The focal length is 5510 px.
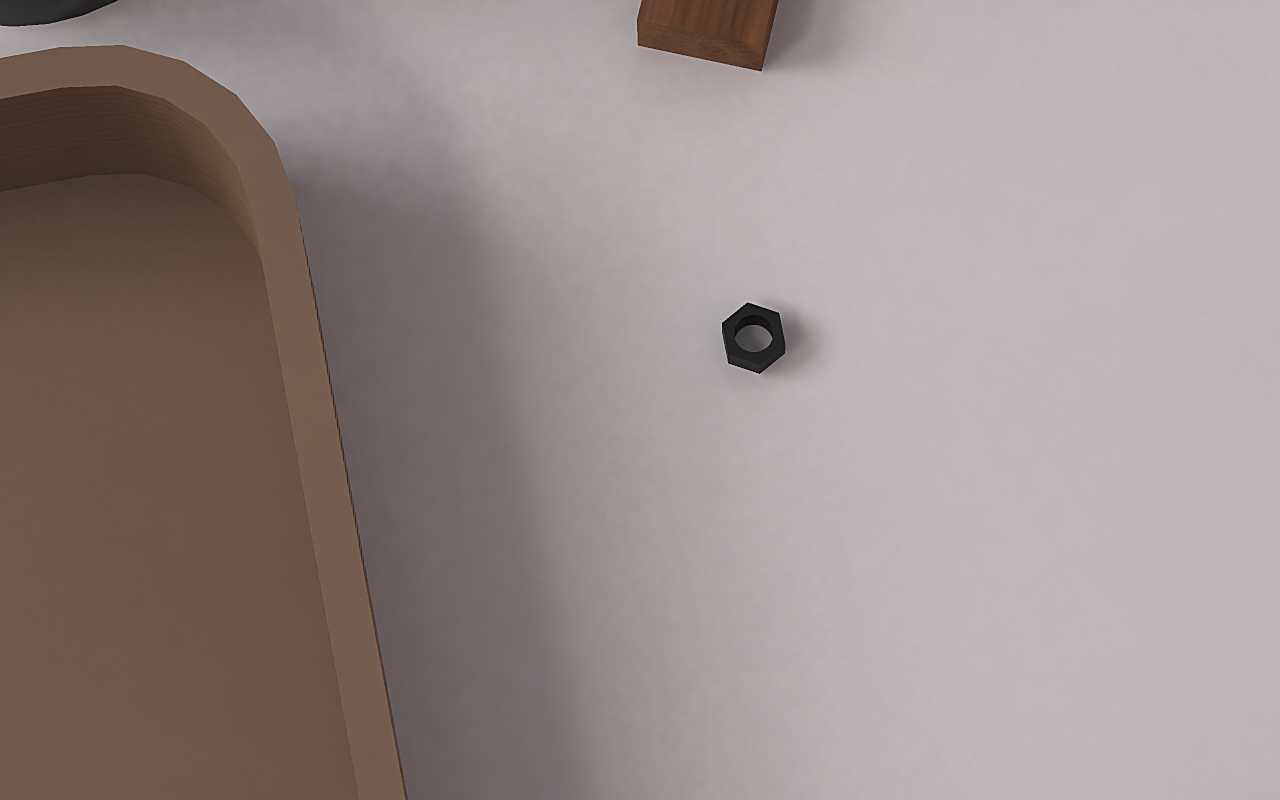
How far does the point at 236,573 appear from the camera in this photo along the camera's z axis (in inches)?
35.42

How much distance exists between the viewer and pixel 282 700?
2.929ft

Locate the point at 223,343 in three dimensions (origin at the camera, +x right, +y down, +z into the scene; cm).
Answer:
(-6.9, -0.9, 91.2)

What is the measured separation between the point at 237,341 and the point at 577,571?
69 millimetres

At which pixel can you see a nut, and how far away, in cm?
(759, 319), 91.2 cm

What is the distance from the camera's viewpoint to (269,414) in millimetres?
908

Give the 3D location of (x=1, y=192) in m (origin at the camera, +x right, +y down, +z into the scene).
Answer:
(-0.107, -0.035, 0.921)

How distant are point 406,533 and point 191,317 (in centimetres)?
5.1

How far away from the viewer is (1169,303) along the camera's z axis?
0.915 meters

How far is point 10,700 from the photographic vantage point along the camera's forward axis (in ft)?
2.931

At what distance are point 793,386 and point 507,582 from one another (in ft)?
0.190

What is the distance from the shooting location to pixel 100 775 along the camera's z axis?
88.9 centimetres

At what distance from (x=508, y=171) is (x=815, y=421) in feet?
0.221

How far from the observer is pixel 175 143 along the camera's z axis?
90.2cm

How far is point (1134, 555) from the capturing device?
2.958ft
